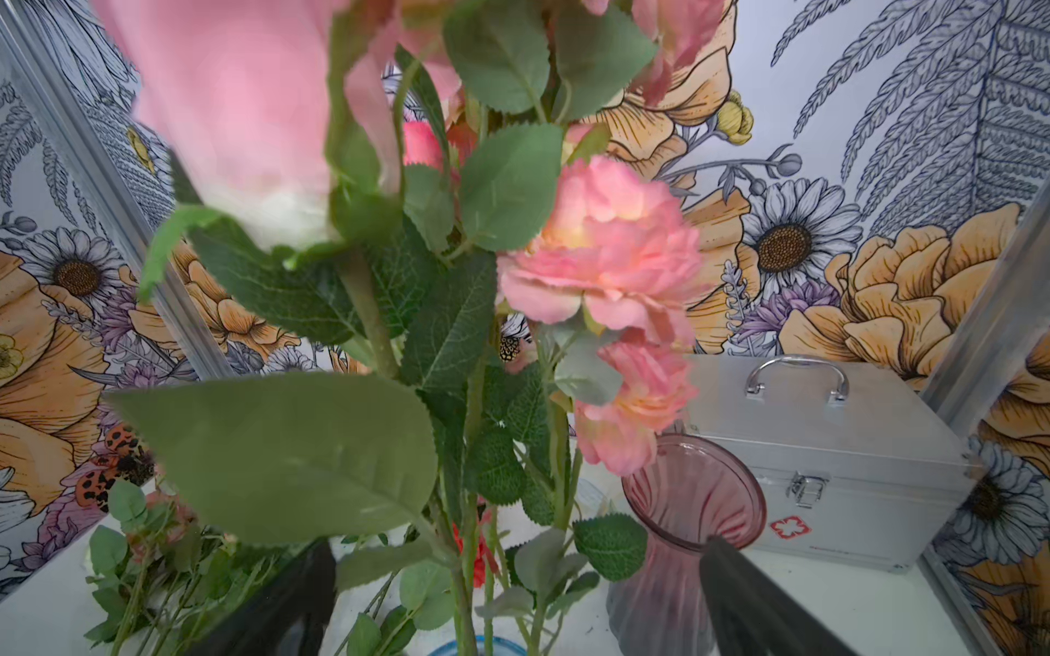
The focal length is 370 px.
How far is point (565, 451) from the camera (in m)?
0.158
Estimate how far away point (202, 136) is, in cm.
6.0
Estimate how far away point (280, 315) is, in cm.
9.0
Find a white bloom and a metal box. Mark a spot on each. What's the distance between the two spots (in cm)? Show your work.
White bloom: at (800, 226), depth ~ 41.1 cm
Metal box: at (865, 472), depth ~ 36.1 cm
Difference across the image ~ 24.2 cm
Depth difference = 41.1 - 36.1 = 5.0 cm
Distance = sqrt(difference across the image**2 + depth difference**2) = sqrt(24.2**2 + 5.0**2) = 24.7 cm
